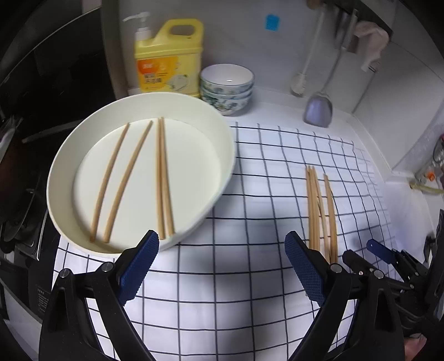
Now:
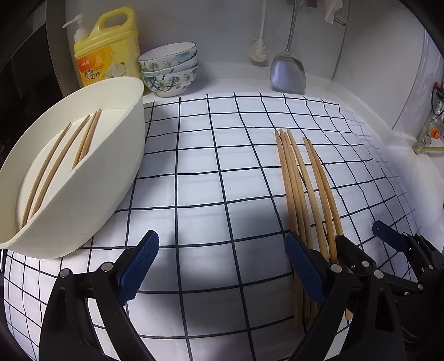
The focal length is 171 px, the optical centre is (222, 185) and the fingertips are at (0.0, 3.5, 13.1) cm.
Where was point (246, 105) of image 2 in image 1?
[286, 139]
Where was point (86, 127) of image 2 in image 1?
[155, 135]
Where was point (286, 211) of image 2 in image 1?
[308, 228]
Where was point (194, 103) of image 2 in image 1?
[249, 131]
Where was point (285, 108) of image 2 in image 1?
[314, 146]
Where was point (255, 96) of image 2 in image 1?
[294, 133]
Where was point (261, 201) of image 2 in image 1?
[294, 220]
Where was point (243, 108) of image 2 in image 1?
[285, 142]
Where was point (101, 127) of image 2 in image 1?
[172, 139]
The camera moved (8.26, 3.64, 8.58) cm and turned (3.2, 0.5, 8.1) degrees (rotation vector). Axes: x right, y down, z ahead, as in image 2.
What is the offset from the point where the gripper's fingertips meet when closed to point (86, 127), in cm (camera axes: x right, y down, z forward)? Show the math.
Match in image 1: (155, 135)
Lens distortion: too large to triangulate
Estimated depth ≈ 20.1 cm
Right of the camera ≈ -22.1 cm
Down from the camera ≈ -9.5 cm
From the fingertips = (right, down, depth) - fingertips = (-22.1, -9.5, 20.1) - (0.0, 3.5, 13.1) = (-22.1, -13.0, 7.0) cm
If I closed now, would that point be between the fingertips? no
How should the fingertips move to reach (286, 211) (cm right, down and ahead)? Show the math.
Match in image 1: (308, 228)
Lens distortion: too large to triangulate
Estimated depth ≈ 15.8 cm
Right of the camera ≈ 6.4 cm
Down from the camera ≈ 2.5 cm
From the fingertips = (right, down, depth) - fingertips = (6.4, 2.5, 15.8) - (0.0, 3.5, 13.1) = (6.4, -1.0, 2.7) cm
If I closed now, would that point be between the fingertips? no
